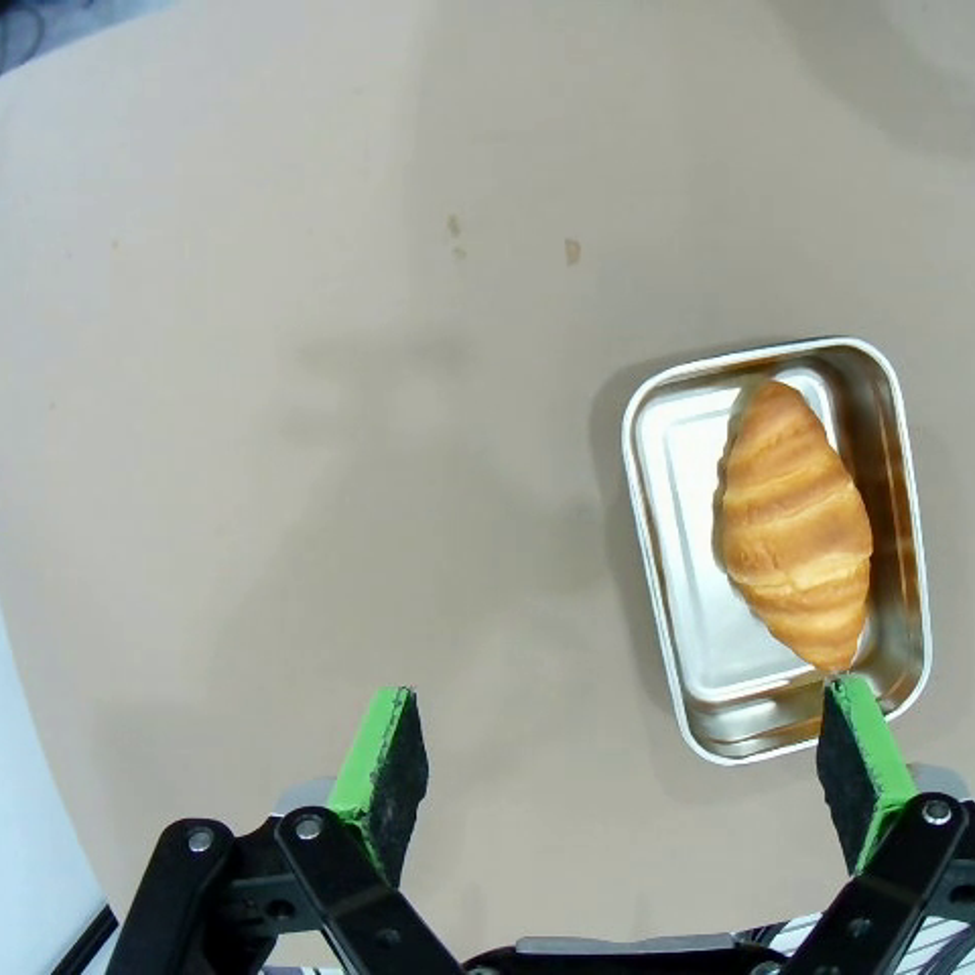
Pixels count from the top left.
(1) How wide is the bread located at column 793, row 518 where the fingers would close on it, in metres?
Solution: Approximately 0.069 m
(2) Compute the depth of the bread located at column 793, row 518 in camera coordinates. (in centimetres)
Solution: Approximately 32.1 cm
